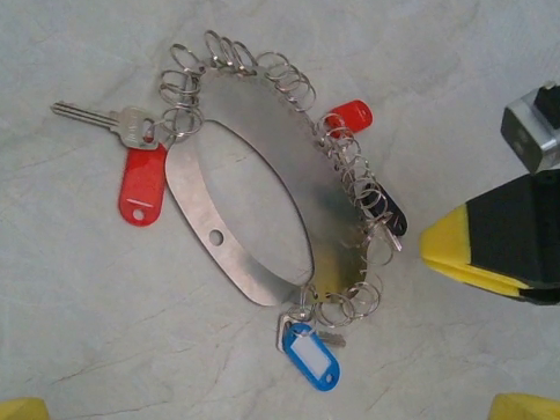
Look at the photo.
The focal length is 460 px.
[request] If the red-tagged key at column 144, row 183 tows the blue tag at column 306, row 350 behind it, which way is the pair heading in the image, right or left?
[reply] Left.
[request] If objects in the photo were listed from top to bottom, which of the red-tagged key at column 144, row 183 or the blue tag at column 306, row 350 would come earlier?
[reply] The red-tagged key.
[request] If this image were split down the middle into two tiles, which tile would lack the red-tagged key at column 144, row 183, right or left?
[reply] Right.
